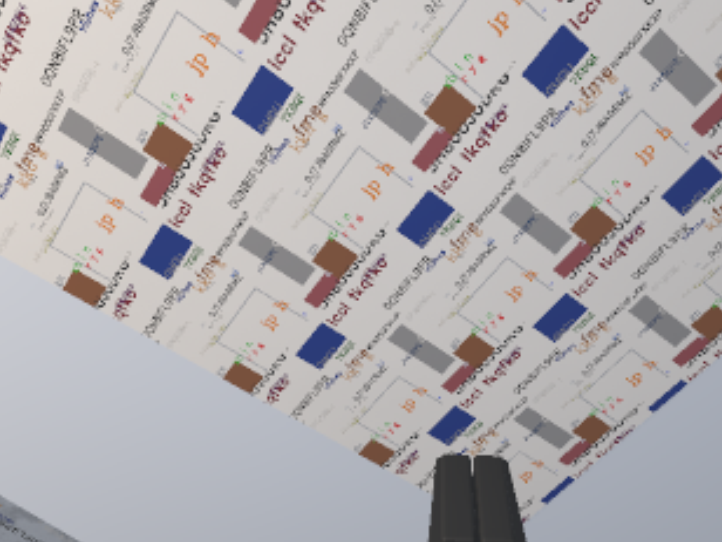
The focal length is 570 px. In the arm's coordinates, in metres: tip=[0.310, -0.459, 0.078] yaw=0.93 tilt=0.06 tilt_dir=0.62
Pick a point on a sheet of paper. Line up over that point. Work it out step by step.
Sheet of paper: at (350, 118)
Spot straight below the gripper: (444, 287)
Error right in the picture ≈ -0.032 m
Error up in the picture ≈ 0.060 m
Picture right, in the arm's axes = (cos(yaw), sin(yaw)) = (cos(0.93), sin(0.93)) = (0.598, 0.802)
Picture up, in the arm's axes = (-sin(yaw), cos(yaw)) = (-0.802, 0.598)
Move = error right × picture right + error up × picture up = -0.032 × (0.598, 0.802) + 0.060 × (-0.802, 0.598) = (-0.067, 0.010) m
Target = tip + move = (0.310, -0.459) + (-0.067, 0.010) = (0.243, -0.449) m
Length of the move = √((-0.067)² + 0.010²) = 0.068 m
Lined up to begin with (within 0.02 m)? 0.068 ≥ 0.02, so no
